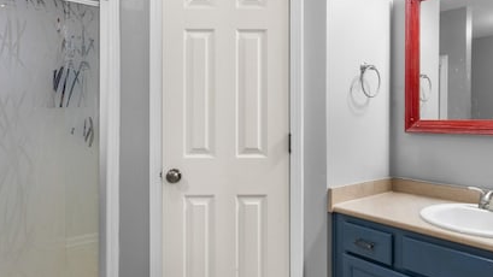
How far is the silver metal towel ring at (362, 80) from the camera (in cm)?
197.4
